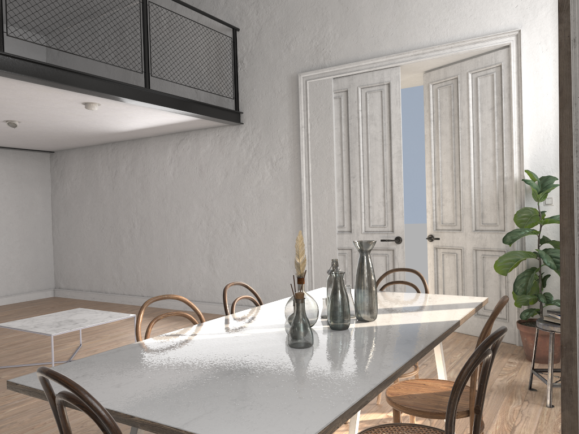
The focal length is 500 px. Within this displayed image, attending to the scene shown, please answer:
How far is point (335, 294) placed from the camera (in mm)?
2228

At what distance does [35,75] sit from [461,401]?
154 inches

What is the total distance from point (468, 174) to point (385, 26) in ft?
5.88

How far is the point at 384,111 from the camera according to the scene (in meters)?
5.38

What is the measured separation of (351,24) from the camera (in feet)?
18.1

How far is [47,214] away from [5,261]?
1.04 metres

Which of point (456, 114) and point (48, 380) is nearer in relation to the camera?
point (48, 380)

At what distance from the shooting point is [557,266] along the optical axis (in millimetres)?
3990

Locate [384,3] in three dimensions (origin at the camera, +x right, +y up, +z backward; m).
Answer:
(1.01, 2.31, -5.30)

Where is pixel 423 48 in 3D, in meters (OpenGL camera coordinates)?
(1.35, 1.74, -5.05)

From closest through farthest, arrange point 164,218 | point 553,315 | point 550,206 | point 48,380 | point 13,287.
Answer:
point 48,380 < point 553,315 < point 550,206 < point 164,218 < point 13,287

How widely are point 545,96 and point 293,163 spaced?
2.72 m

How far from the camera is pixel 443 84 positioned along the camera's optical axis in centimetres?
534

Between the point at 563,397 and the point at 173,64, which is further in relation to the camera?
the point at 173,64

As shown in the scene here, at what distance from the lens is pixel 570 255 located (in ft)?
4.87

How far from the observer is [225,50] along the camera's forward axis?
20.0ft

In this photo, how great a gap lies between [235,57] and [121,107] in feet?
5.63

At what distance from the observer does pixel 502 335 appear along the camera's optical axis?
5.61 ft

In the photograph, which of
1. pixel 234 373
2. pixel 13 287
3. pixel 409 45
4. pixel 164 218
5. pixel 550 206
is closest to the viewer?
pixel 234 373

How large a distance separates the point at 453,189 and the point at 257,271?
255 cm

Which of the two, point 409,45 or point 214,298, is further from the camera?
point 214,298

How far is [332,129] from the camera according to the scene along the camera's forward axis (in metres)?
5.67

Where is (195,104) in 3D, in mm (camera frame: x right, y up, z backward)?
(-1057, 1317, -5664)
